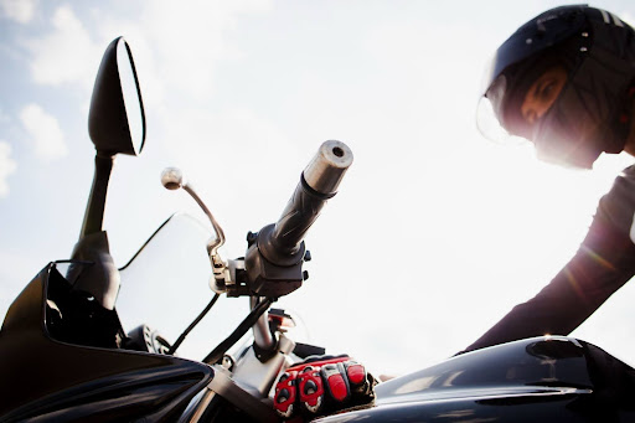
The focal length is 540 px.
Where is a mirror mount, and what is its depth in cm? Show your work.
Position in the image: (107, 142)
Opposite edges: (92, 295), (122, 37)
Apparent span = √((122 - 92)² + (295 - 37)²) = 260 px
Physical span ≈ 27.4 cm
Depth = focal length · physical span / apparent span = 540 · 27.4 / 260 = 56.9 cm
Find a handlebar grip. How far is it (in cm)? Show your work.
Position in the image: (308, 200)
Opposite edges: (270, 261), (342, 143)
Apparent span = √((342 - 270)² + (261 - 143)²) = 138 px
Physical span ≈ 12.8 cm
Depth = focal length · physical span / apparent span = 540 · 12.8 / 138 = 50.1 cm
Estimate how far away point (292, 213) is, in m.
0.52
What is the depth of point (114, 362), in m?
0.46
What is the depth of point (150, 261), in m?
0.69
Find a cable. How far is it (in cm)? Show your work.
Position in the image: (238, 331)
Opposite edges: (207, 362), (269, 299)
Apparent span = √((269 - 207)² + (362 - 299)²) = 88 px
Physical span ≈ 11.6 cm
Depth = focal length · physical span / apparent span = 540 · 11.6 / 88 = 71.2 cm
